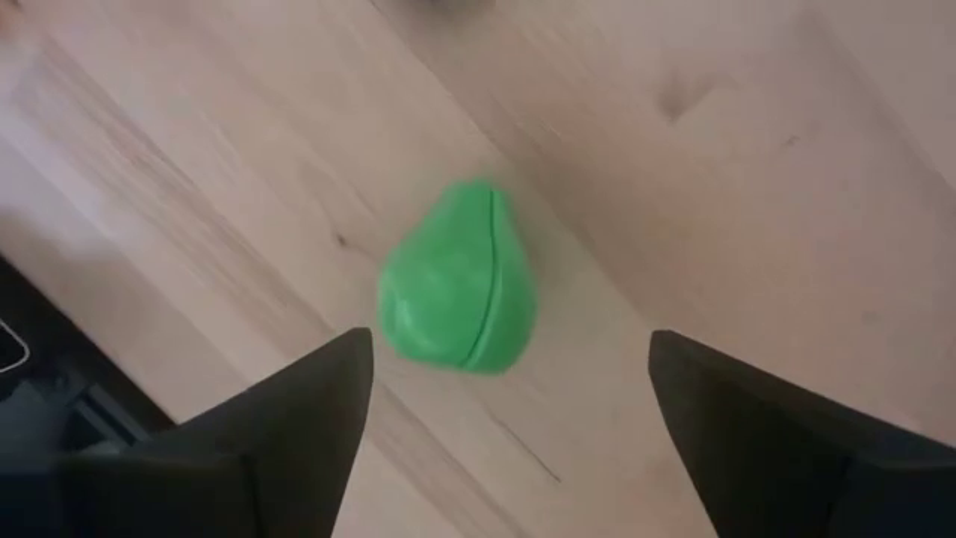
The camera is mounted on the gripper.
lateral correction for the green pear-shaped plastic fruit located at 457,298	Left.
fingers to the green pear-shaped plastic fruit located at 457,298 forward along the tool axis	1.1 inches.
